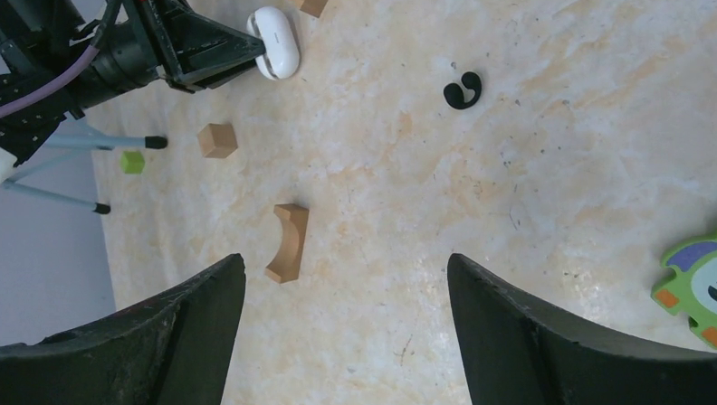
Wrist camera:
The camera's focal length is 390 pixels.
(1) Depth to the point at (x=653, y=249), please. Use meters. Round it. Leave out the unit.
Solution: 0.22
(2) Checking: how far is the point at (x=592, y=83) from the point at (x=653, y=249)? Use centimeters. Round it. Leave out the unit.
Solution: 10
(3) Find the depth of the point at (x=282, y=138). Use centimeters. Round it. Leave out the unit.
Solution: 41
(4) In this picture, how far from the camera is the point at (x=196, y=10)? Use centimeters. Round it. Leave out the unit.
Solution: 50
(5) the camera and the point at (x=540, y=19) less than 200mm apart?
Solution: no
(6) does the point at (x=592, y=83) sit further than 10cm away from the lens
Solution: yes
